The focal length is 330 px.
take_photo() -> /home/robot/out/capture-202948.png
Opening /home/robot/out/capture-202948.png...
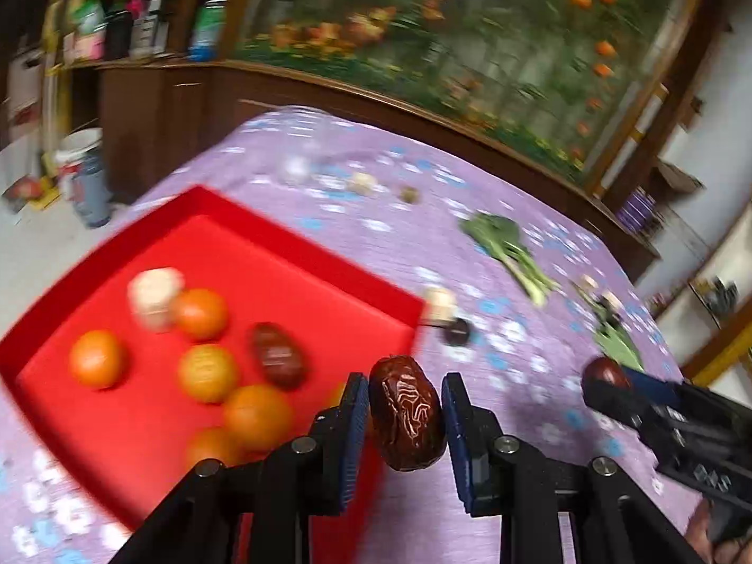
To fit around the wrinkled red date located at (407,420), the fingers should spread 24 mm.
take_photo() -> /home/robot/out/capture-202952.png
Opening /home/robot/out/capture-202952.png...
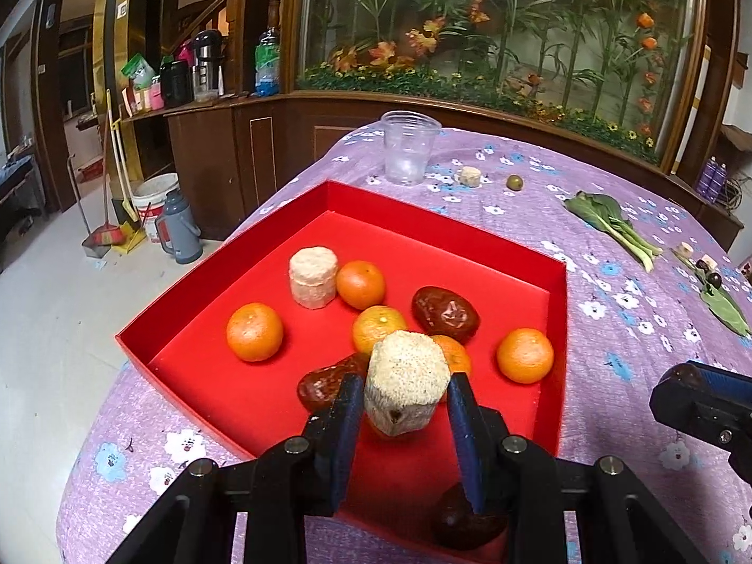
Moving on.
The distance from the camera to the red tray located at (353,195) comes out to 292 mm.
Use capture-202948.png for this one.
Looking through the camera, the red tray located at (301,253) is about 255 mm away.
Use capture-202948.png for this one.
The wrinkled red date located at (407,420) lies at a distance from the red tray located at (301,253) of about 191 mm.
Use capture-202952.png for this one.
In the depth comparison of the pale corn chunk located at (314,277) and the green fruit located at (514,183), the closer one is the pale corn chunk.
